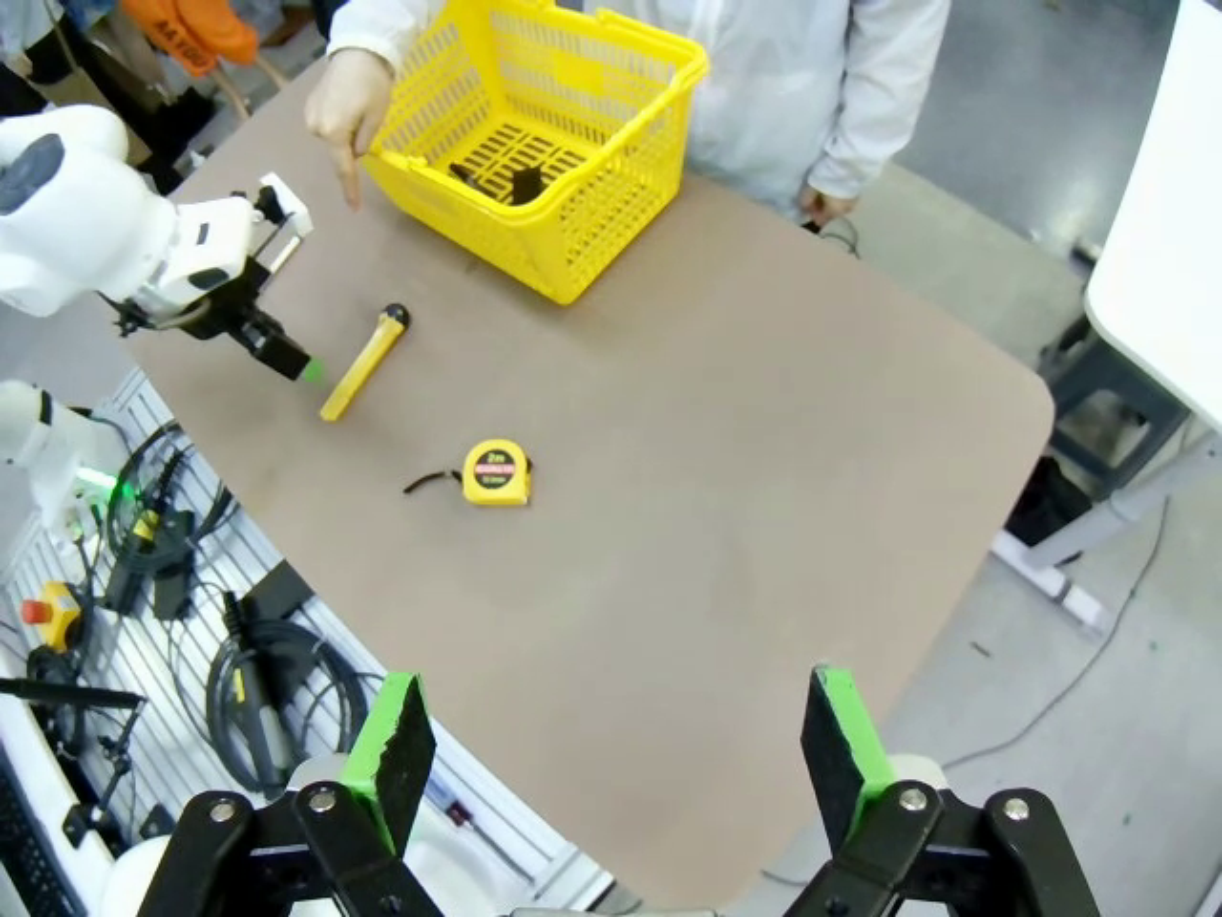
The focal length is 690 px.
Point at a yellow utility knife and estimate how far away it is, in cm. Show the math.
Location: (392, 323)
Edge pixels: (321, 417), (404, 307)
Apparent size = sqrt((404 - 321)^2 + (417 - 307)^2) = 138 px
Real size ≈ 14.4 cm
Depth = focal length * real size / apparent size = 690 * 14.4 / 138 = 72.0 cm
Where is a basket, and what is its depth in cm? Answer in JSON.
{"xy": [516, 90], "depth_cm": 74.6}
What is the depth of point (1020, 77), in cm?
191.4
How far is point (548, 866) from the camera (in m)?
0.633
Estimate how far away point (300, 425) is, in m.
0.689
